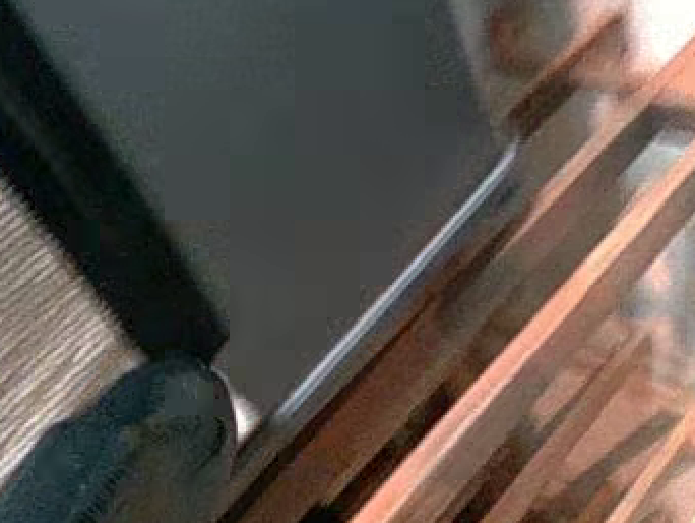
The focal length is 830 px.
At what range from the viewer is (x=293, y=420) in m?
0.22

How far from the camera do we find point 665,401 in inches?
17.76

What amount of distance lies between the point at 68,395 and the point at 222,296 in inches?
1.54

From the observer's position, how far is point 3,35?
0.475 ft

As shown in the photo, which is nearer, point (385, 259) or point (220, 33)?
point (220, 33)

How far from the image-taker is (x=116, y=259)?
0.17 m

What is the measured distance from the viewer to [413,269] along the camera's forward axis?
0.23 meters

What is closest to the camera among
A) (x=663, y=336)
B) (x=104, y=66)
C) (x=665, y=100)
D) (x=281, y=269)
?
(x=104, y=66)

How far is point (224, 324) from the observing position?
192mm

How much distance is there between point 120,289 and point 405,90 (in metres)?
0.09

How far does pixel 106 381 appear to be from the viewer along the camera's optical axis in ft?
0.57

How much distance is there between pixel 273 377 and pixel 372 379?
2.03 inches

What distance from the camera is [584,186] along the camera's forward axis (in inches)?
10.75

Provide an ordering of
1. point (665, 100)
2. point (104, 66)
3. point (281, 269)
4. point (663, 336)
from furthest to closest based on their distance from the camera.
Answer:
point (663, 336)
point (665, 100)
point (281, 269)
point (104, 66)

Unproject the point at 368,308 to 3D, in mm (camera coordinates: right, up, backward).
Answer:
(6, -13, -225)

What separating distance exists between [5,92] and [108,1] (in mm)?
25

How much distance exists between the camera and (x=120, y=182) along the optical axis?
0.17m

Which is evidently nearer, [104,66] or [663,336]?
[104,66]

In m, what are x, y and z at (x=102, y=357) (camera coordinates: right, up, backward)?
(-0.049, -0.020, -0.173)

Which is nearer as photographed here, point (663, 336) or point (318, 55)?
point (318, 55)

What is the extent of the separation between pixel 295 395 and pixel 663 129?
6.38 inches

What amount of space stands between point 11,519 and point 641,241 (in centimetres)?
20.0

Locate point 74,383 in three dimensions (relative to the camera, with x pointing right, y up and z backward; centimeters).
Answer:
(-5.4, -2.5, -17.0)
